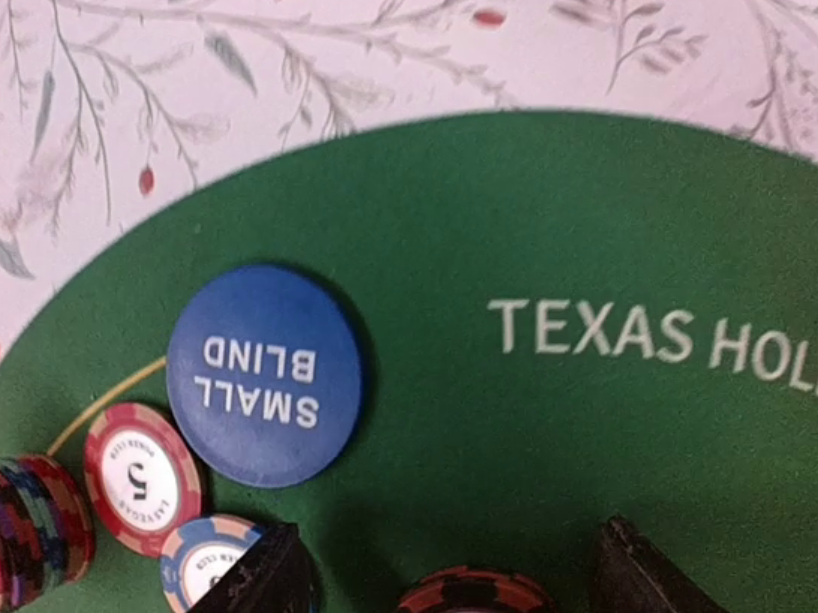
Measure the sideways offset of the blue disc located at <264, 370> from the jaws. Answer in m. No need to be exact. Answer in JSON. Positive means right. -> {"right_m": -0.04}
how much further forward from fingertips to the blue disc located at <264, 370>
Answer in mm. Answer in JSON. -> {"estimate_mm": 23}
